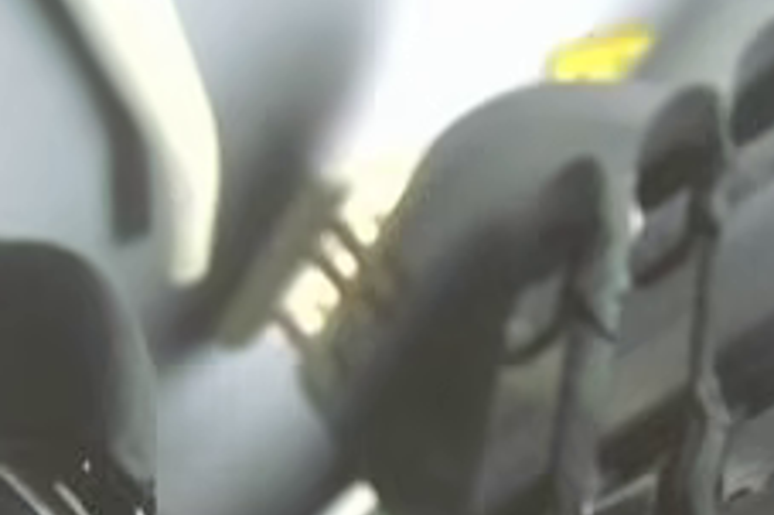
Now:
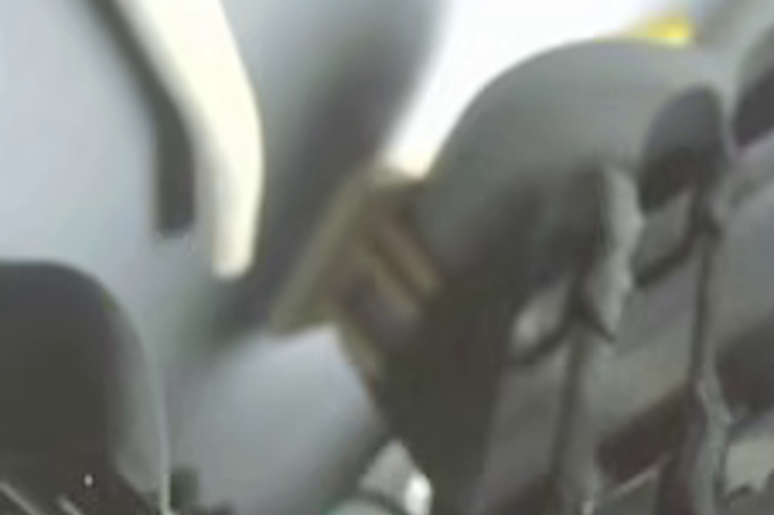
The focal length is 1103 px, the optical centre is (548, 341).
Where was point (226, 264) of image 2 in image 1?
[183, 271]
